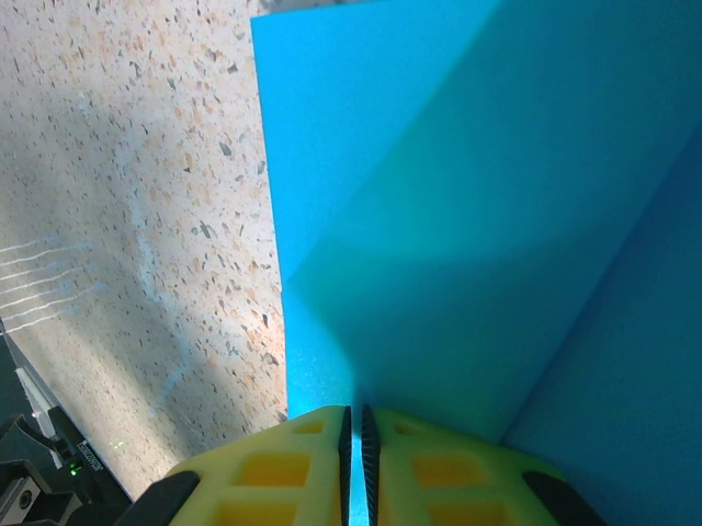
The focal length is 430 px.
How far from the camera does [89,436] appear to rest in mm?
370

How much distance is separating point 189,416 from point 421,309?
0.14 m

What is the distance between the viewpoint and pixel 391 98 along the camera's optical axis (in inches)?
2.50

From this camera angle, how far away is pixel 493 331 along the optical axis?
65mm

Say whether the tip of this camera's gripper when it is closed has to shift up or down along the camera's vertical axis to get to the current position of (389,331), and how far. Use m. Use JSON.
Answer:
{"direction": "up", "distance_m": 0.023}

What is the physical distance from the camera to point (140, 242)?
0.485 feet

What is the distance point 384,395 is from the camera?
0.281ft

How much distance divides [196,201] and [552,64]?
9.0cm

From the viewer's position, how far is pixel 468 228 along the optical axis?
0.06 m

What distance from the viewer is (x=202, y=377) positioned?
15.0cm

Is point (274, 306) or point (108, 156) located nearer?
point (274, 306)

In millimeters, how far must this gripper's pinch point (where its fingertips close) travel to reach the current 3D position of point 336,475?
30

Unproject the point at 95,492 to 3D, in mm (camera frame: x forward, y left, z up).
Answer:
(350, 212, -186)

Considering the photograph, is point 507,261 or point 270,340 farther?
point 270,340

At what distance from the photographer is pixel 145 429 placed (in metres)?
0.23

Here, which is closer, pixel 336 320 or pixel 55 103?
pixel 336 320

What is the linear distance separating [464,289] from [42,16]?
166 mm

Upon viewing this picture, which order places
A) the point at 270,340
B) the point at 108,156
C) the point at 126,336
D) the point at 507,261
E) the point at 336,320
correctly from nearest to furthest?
the point at 507,261, the point at 336,320, the point at 270,340, the point at 108,156, the point at 126,336

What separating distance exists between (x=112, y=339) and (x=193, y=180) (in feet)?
0.47

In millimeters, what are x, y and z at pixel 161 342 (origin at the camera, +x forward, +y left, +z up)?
(166, 74, -29)

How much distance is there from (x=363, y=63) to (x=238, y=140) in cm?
3.8

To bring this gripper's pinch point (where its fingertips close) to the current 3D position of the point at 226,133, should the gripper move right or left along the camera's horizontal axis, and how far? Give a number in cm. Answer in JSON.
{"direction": "left", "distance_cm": 2.9}

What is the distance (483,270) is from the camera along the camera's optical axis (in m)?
0.06

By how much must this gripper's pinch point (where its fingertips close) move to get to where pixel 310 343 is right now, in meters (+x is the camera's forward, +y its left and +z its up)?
(0.003, 0.011, 0.018)

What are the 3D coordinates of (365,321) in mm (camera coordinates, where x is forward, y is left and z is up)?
(83, -3, -10)

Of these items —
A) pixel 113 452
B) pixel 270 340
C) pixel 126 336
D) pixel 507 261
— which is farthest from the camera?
pixel 113 452

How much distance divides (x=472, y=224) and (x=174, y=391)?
0.16m
